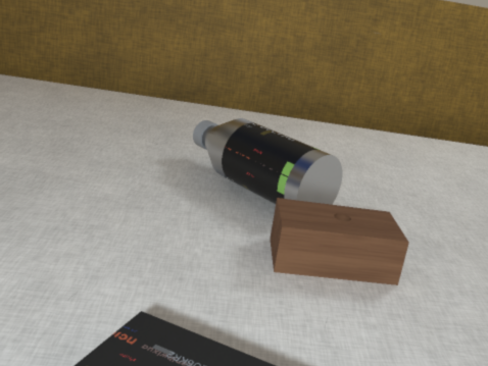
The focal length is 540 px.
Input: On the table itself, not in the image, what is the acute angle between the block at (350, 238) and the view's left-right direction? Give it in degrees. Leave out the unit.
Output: 1
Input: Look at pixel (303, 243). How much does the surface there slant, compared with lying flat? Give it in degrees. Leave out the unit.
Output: 90
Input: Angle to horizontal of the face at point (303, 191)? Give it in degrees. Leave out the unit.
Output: 89
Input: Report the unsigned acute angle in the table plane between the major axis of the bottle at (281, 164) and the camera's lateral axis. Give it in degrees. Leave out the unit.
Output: 47
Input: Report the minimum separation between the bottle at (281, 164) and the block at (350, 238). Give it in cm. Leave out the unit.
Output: 2.6
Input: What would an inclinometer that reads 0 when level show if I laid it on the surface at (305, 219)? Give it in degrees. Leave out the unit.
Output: 0
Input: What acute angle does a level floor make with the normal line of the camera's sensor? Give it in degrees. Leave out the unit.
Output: 21
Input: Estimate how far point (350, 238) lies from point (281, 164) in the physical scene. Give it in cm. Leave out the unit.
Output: 11.4
